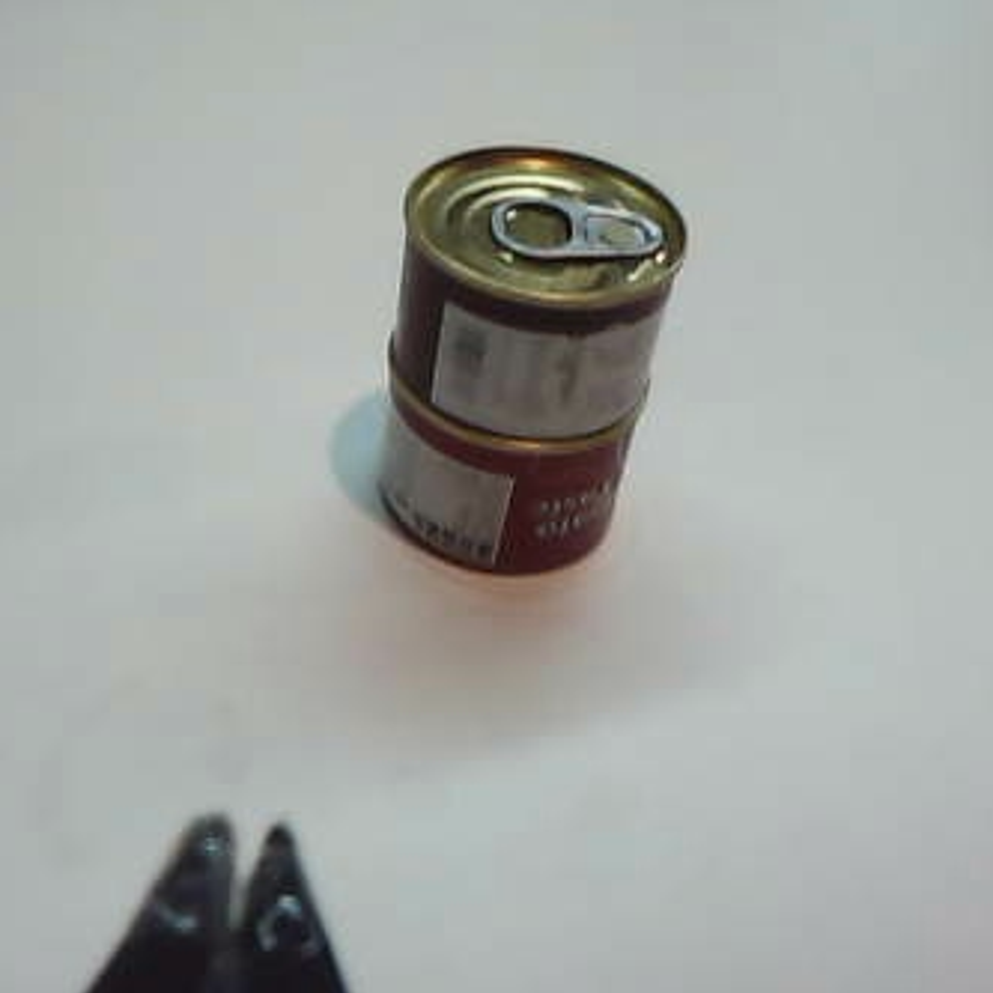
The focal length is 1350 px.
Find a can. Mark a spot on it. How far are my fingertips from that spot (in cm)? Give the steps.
Where the fingertips would meet: pixel (241, 877), depth ≈ 9.5 cm
Can: pixel (544, 254), depth ≈ 24.9 cm
Forward = object depth - fingertip depth = 24.9 - 9.5 = 15.4 cm
Right of the fingertips ≈ 4.1 cm
Down from the fingertips ≈ -5.3 cm
Straight-line distance = sqrt(forward^2 + right^2 + down^2) = sqrt(15.4^2 + 4.1^2 + (-5.3)^2) = 16.8 cm
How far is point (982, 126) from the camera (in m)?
0.463
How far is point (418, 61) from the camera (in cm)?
47.1
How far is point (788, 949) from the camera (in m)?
0.222
